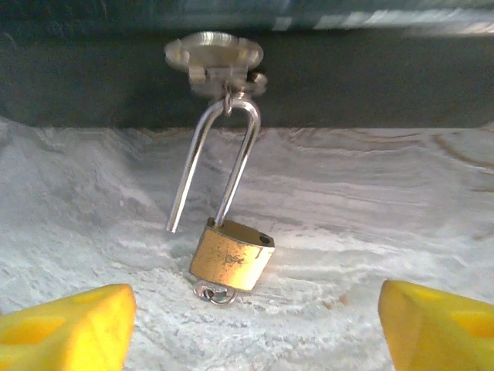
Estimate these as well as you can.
Question: What is the fingertip distance to the padlock at pixel (230, 256), in inches?
Answer: 1.3 inches

